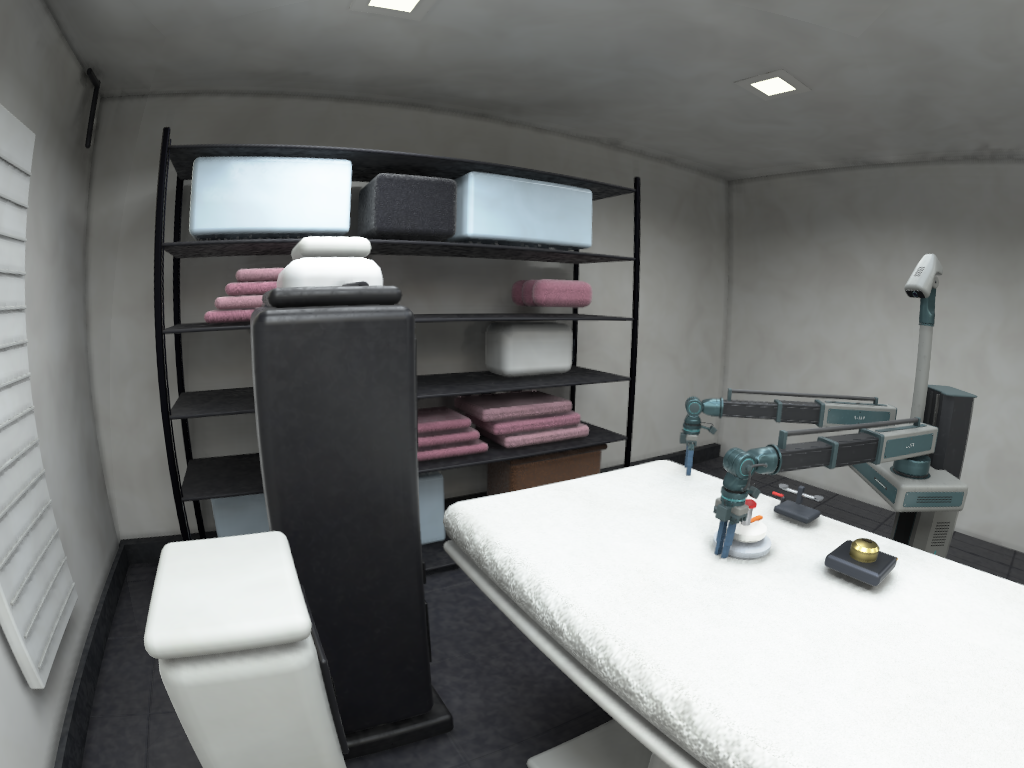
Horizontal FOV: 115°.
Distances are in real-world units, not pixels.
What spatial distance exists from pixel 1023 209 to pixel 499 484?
404.8 cm

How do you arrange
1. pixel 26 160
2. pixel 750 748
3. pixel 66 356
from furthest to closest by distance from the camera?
pixel 66 356 → pixel 26 160 → pixel 750 748

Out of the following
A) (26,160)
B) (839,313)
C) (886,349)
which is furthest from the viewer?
(839,313)

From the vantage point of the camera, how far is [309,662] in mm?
699

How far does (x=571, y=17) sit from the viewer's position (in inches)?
69.56

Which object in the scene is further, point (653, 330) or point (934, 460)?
point (653, 330)

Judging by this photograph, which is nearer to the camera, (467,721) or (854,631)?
(854,631)

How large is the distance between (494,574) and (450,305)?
2.220 meters

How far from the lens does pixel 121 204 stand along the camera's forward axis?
210.6 cm

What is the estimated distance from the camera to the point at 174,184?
224.4 cm

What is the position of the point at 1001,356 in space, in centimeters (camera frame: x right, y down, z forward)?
(335.2, -18.8, 236.6)

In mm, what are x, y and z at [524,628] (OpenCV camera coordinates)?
(30, 582, 1125)

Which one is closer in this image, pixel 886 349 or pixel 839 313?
pixel 886 349

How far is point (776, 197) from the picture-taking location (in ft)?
12.898

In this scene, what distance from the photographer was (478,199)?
2.487 m

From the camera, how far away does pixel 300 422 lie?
45.87 inches

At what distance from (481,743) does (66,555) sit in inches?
73.84

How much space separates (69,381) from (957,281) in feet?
17.777

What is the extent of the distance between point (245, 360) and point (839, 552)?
2852 mm

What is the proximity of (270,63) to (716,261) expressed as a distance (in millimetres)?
3949

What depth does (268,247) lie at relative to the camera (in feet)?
7.054

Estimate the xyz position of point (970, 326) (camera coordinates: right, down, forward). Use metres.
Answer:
(3.221, -0.404, 2.566)

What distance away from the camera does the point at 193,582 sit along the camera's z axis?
0.724m
